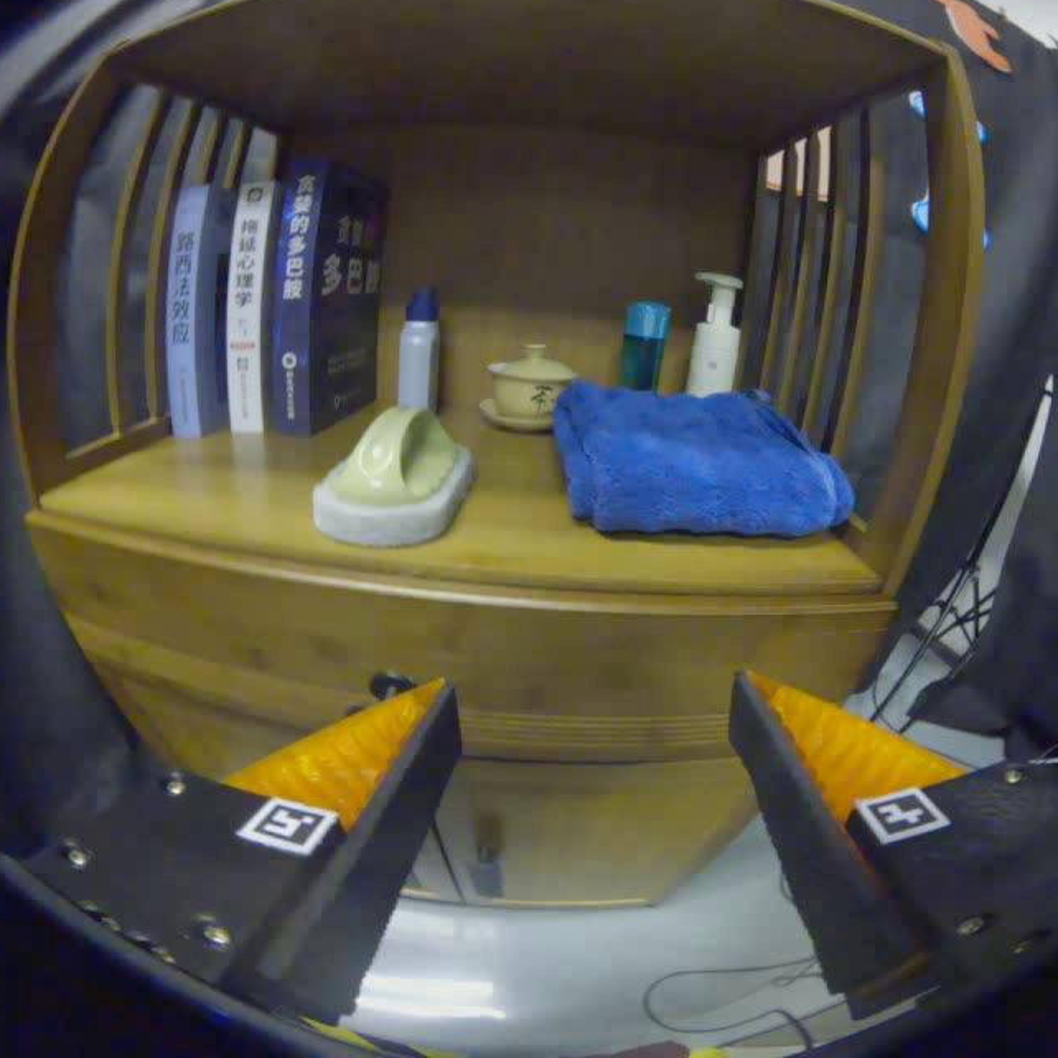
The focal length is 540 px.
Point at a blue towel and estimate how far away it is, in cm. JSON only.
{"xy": [684, 462], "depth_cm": 29.9}
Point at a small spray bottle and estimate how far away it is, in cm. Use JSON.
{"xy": [712, 363], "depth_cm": 49.9}
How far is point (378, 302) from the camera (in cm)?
52.0
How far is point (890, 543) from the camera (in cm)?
27.3
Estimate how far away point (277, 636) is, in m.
0.239
